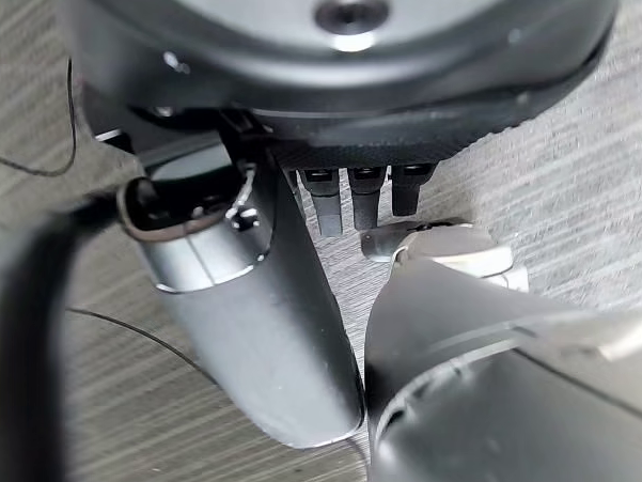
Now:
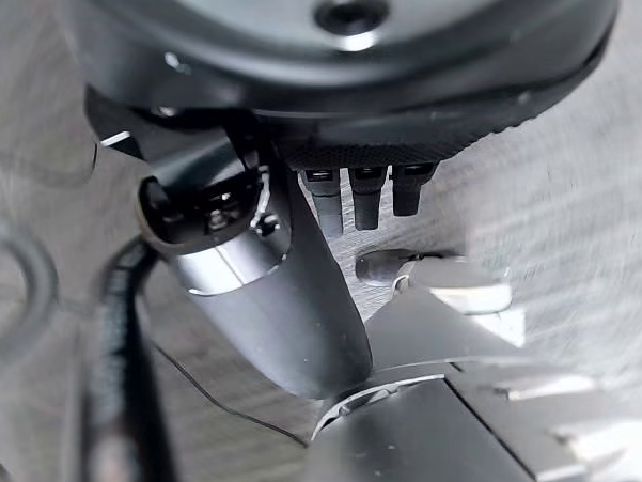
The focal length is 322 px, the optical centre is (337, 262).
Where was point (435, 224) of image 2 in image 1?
[440, 193]
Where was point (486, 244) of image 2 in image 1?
[494, 208]
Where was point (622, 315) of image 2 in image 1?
[634, 266]
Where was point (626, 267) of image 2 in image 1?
[635, 218]
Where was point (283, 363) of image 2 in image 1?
moved
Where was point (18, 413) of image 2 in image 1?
hidden
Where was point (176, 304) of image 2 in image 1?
hidden
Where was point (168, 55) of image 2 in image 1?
on the gripper
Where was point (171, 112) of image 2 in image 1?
on the gripper
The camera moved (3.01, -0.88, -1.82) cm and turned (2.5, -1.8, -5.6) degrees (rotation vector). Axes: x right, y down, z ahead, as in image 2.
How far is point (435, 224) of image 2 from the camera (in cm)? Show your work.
In image 1: (440, 193)
Lens distortion: small
With the camera's turn undone = (440, 193) rotated by (-2.5, 1.8, 5.6) degrees = (456, 218)
Shift in x = 456 - 435 = 21 px
Pixels from centre = 456 - 337 = 119 px
Depth = (focal length * move right - pixels from centre * move ahead) / shift = (322 * 3.01 - 119 * (-1.82)) / 21 = (969.22 - (-216.58)) / 21 = 1185.8 / 21 = 56.5 cm
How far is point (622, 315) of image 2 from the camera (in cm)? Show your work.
In image 1: (634, 266)
Lens distortion: small
With the camera's turn undone = (634, 266) rotated by (-2.5, 1.8, 5.6) degrees = (652, 311)
Shift in x = 652 - 622 = 30 px
Pixels from centre = 652 - 337 = 315 px
Depth = (focal length * move right - pixels from centre * move ahead) / shift = (322 * 3.01 - 315 * (-1.82)) / 30 = (969.22 - (-573.3)) / 30 = 1542.52 / 30 = 51.4 cm
